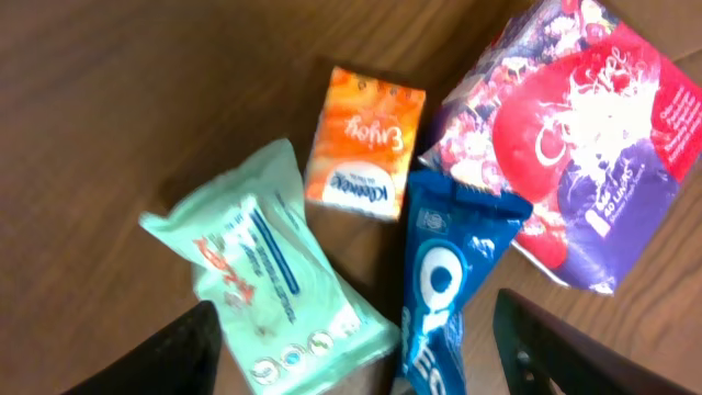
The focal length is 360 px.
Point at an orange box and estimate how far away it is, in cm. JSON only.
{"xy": [371, 111], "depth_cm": 19.0}
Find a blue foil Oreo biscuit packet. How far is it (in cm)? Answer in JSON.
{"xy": [466, 221], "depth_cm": 17.9}
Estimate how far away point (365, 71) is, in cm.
22.6
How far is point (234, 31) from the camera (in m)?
0.22
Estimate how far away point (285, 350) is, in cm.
17.8
